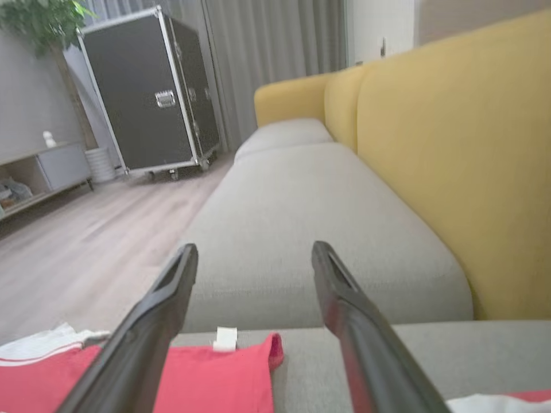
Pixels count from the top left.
[request] hey which is further back, point (274, 338) or point (390, 88)
[reply] Point (390, 88).
[request] Please compute the straight-line distance between point (414, 388) and point (274, 338). I need it in meters.
[reply] About 0.255 m.
[request] How far away does point (414, 388) sit from the point where this was shot, in meters?
[reply] About 0.056 m.
[request] whats closer to the camera point (364, 223) or point (75, 182)
[reply] Point (364, 223).
[request] Could you estimate how far point (22, 61) is from the camera, in meters?
[reply] About 2.407 m.
[request] How far does the camera sit from point (104, 179), in meters?
[reply] About 2.946 m.
